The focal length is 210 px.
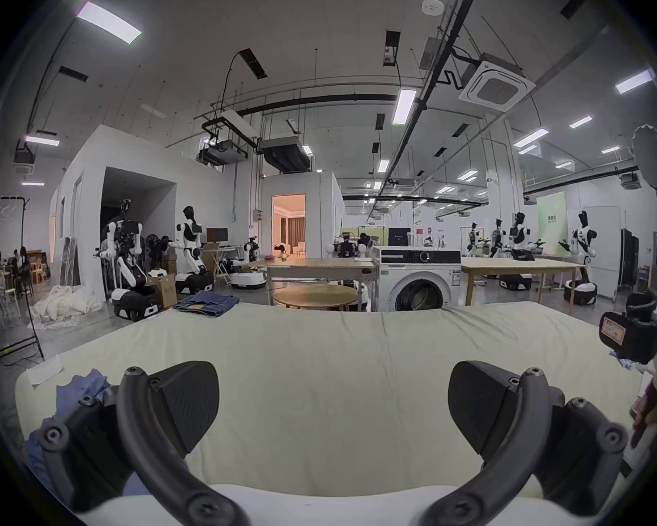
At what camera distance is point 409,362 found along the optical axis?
48.1 centimetres

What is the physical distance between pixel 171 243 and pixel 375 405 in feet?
12.619

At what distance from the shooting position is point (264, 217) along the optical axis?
6.393 metres

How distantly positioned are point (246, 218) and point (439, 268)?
561.8cm

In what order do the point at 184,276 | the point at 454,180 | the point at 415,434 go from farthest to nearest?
the point at 454,180 → the point at 184,276 → the point at 415,434

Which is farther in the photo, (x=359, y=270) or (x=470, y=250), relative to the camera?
(x=470, y=250)

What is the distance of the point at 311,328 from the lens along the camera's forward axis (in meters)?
0.737

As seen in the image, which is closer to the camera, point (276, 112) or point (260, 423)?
point (260, 423)

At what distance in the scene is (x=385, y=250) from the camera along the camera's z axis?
1286 mm

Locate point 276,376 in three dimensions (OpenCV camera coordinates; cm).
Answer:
(-12.5, 27.1, 43.5)

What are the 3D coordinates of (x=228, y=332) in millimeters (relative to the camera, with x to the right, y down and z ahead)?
(-353, 246, 645)

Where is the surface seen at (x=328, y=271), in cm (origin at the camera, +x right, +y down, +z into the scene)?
(0.0, 6.3, 150.4)

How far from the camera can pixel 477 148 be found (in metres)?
5.725

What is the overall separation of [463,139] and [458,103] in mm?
2769

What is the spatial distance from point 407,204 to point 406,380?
8.104 meters

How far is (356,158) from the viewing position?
25.792ft

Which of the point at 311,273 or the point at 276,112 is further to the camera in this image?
the point at 276,112

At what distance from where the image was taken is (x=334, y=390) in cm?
39.0

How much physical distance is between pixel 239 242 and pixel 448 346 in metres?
6.071

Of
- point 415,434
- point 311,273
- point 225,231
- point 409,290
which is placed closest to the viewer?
point 415,434

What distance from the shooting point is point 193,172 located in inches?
166.47

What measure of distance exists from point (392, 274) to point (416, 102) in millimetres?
3957

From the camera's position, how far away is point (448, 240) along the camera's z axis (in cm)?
677.9
